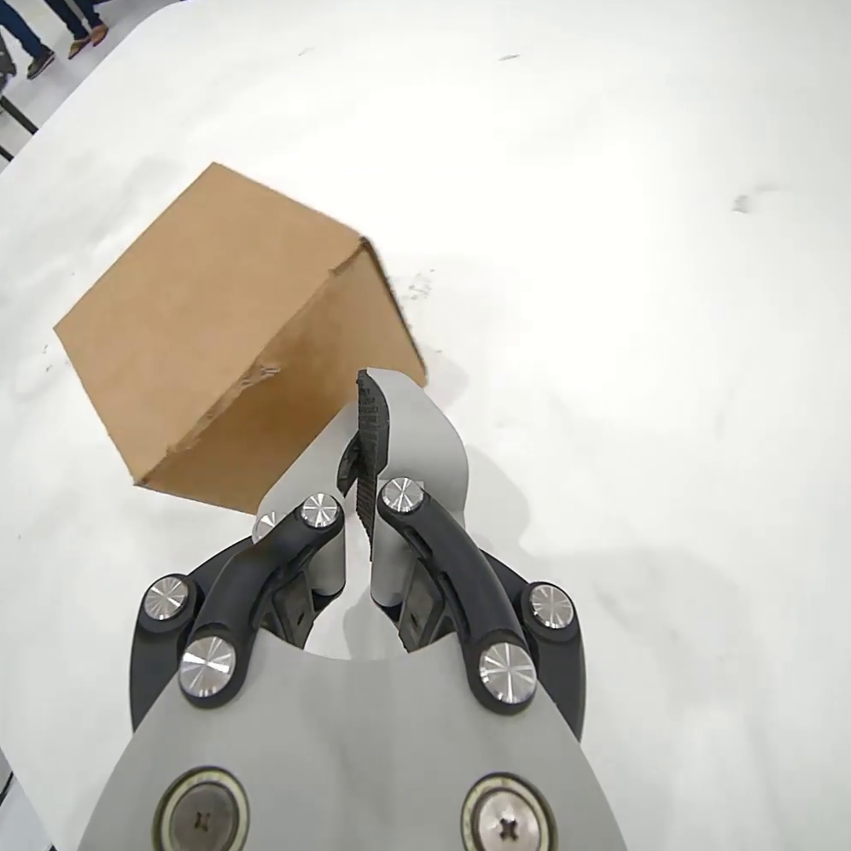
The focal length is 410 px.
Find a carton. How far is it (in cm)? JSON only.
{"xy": [209, 326], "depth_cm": 11.2}
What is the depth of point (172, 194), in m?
0.305
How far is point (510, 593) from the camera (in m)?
0.078
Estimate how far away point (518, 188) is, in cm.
19.5
